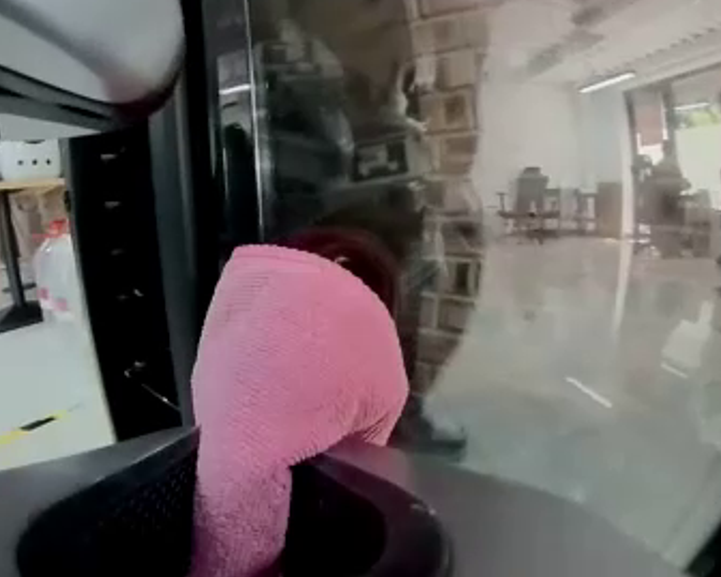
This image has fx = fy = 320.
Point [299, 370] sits 9 cm from the camera.
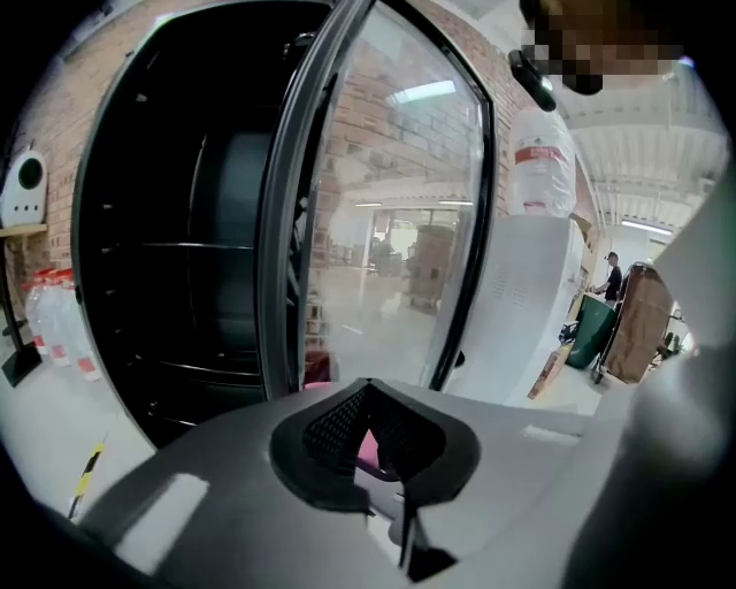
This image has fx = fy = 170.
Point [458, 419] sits 6 cm from the camera.
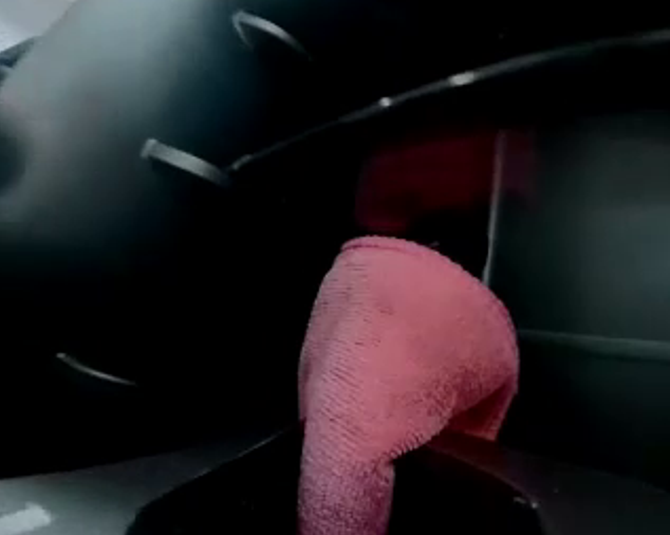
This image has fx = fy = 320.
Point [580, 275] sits 22 cm from the camera.
